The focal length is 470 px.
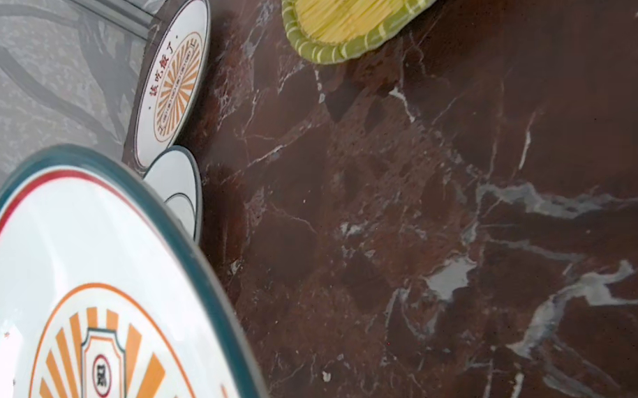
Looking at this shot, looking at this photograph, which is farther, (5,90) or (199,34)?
(5,90)

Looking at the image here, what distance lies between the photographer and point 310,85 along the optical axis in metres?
0.322

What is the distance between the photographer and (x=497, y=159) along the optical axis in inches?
7.87

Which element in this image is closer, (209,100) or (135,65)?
(209,100)

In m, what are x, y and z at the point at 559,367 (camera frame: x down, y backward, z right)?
(0.052, -0.157, 0.076)

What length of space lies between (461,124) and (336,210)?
7.6cm

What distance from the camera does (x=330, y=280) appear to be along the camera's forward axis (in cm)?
25.0

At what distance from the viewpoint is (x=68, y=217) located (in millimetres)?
134

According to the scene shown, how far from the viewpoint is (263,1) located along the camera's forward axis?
1.360 ft

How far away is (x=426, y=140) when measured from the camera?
230 mm

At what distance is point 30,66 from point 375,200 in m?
0.638

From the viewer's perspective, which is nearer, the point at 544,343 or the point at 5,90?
the point at 544,343

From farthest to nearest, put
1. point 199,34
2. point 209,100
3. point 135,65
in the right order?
point 135,65, point 199,34, point 209,100

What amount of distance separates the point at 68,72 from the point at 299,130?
544 millimetres

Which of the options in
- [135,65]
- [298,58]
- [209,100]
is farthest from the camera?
[135,65]

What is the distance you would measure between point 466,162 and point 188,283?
0.153 metres

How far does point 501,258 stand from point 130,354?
13.6cm

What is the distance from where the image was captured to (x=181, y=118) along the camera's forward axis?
462mm

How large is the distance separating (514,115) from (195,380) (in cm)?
15.8

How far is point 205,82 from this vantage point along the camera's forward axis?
0.469 metres

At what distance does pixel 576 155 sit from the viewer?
0.583 ft

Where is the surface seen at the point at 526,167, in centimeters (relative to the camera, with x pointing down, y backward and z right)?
(-0.9, -19.0, 7.5)

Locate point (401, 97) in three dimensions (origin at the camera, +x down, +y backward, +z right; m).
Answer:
(-0.045, -0.253, 0.039)
